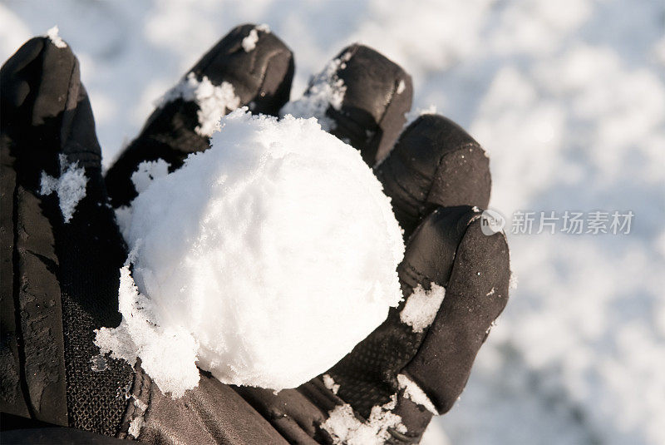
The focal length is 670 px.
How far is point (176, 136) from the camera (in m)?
0.242
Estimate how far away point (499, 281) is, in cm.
19.8
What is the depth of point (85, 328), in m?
0.176
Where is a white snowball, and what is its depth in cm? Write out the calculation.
Location: (262, 256)
Edge pixels: (130, 358), (369, 171)
Size in the image = sqrt((369 - 130)^2 + (358 - 171)^2) = 303 px
Actual size: about 8.0 cm
Depth = focal length * actual size / size in the image = 670 * 8.0 / 303 = 17.7 cm
